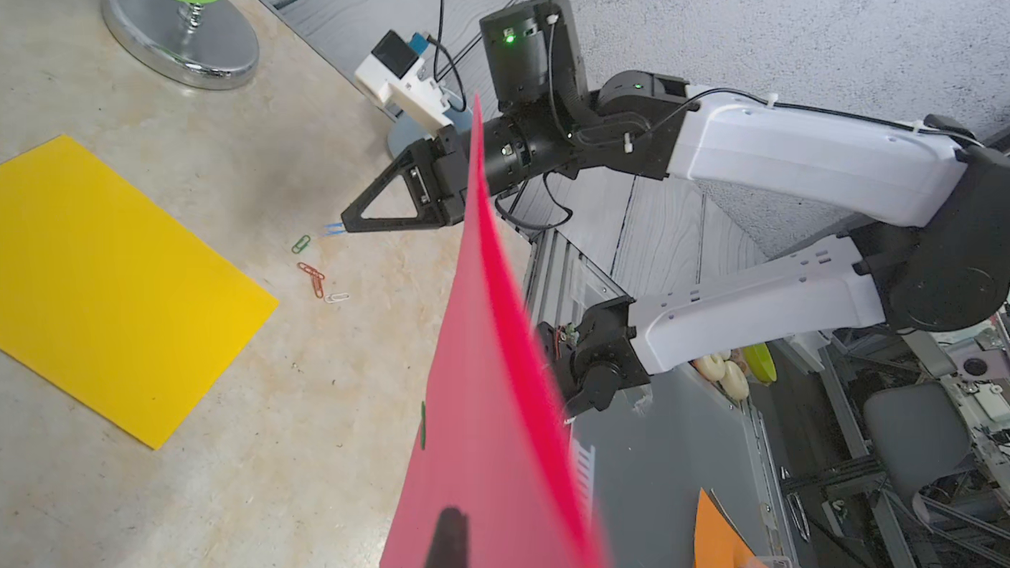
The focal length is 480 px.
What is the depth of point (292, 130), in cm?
54.7
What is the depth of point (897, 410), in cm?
158.4
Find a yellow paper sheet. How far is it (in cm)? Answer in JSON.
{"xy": [44, 252], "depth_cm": 33.5}
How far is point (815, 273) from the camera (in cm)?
39.0
